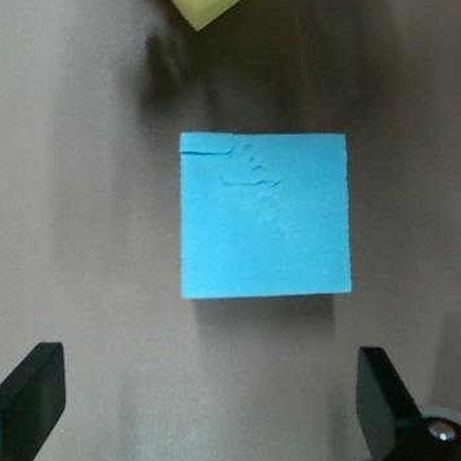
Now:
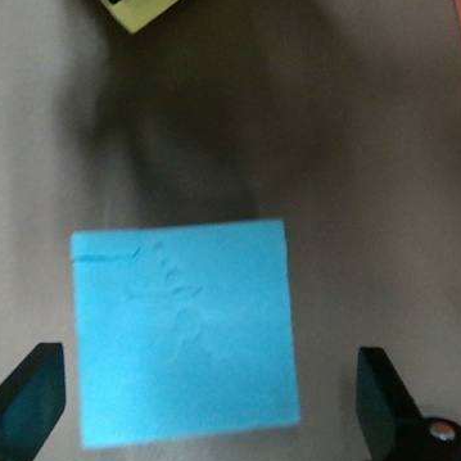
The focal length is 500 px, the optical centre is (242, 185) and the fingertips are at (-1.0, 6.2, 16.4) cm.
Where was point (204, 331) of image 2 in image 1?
[280, 215]
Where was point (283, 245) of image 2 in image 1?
[344, 154]
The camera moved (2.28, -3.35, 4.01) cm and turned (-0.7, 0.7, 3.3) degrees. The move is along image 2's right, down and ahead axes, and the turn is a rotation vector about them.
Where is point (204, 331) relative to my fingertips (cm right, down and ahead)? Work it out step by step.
Same point in image 1: (280, 215)
Lens distortion: small
Without the rotation = (280, 215) rotated by (0.7, -0.7, -3.3) degrees = (275, 207)
Shift in y = 207 - 331 = -124 px
Pixels from centre = 207 - 185 = 22 px
Depth = (focal length · move down - pixels from centre · move ahead) / shift = (500 · (-3.35) - 22 · 4.01) / (-124) = (-1675 - 88.22) / (-124) = -1763.22 / (-124) = 14.2 cm
Right of the camera = (x - centre x) · depth / focal length = (204 - 242) · 14.2 / 500 = -1.1 cm
Down from the camera = (y - centre y) · depth / focal length = (331 - 185) · 14.2 / 500 = 4.1 cm
Offset = (right, down, depth) - fingertips = (-1.1, 4.1, 14.2) - (-1.0, 6.2, 16.4) = (-0.1, -2.1, -2.2) cm
Between the fingers? no
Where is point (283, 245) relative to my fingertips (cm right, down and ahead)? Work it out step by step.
Same point in image 1: (344, 154)
Lens distortion: small
Without the rotation = (344, 154) rotated by (0.7, -0.7, -3.3) degrees = (336, 142)
Shift in y = 142 - 245 = -103 px
Pixels from centre = 142 - 185 = -43 px
Depth = (focal length · move down - pixels from centre · move ahead) / shift = (500 · (-3.35) - (-43) · 4.01) / (-103) = (-1675 - (-172.43)) / (-103) = -1502.57 / (-103) = 14.6 cm
Right of the camera = (x - centre x) · depth / focal length = (283 - 242) · 14.6 / 500 = 1.2 cm
Down from the camera = (y - centre y) · depth / focal length = (245 - 185) · 14.6 / 500 = 1.8 cm
Offset = (right, down, depth) - fingertips = (1.2, 1.8, 14.6) - (-1.0, 6.2, 16.4) = (2.2, -4.4, -1.8) cm
Between the fingers? no
